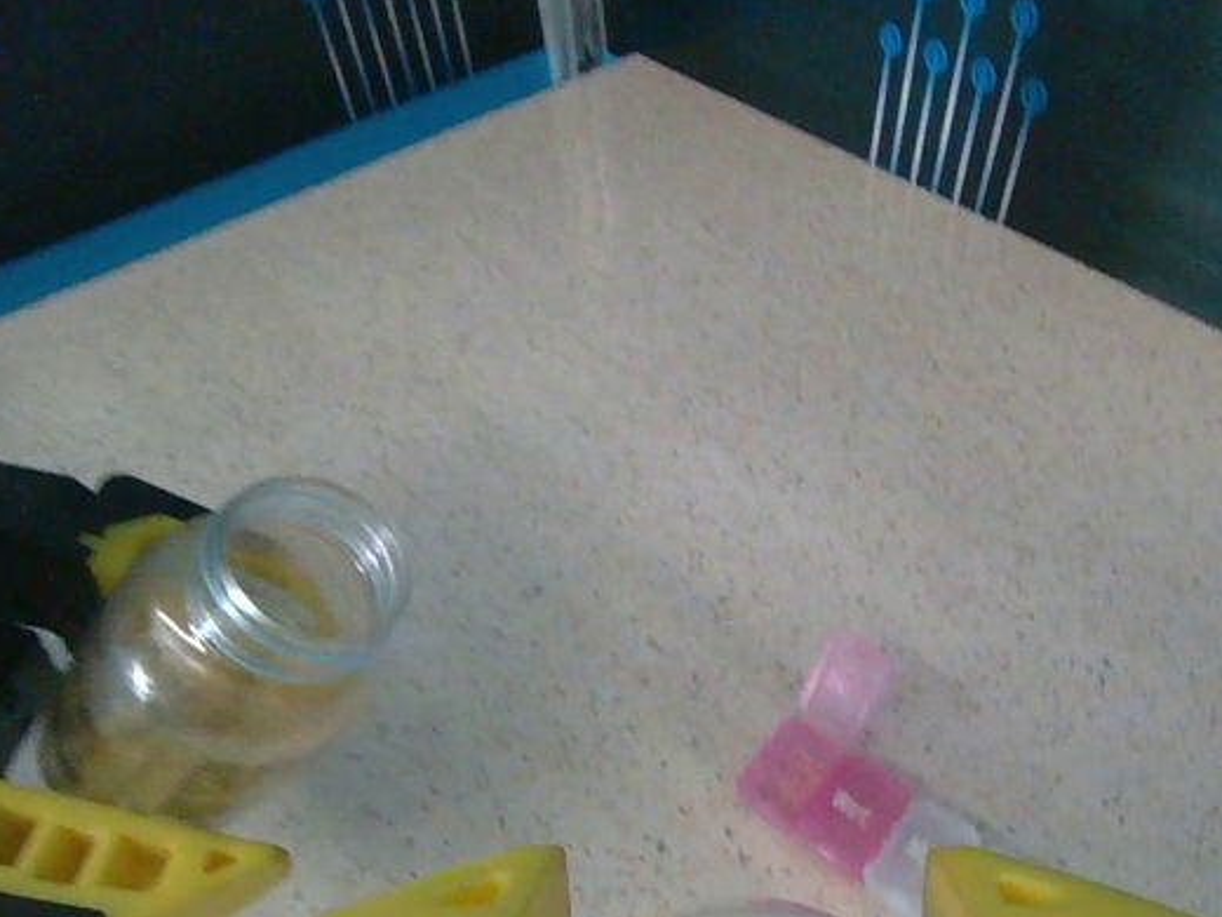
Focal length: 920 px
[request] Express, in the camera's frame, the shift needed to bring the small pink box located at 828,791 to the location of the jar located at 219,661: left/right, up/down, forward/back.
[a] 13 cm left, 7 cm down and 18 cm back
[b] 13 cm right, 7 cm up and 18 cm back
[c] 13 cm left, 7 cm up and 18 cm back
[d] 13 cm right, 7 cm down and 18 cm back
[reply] [c] 13 cm left, 7 cm up and 18 cm back
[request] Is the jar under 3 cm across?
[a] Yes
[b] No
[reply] [b] No
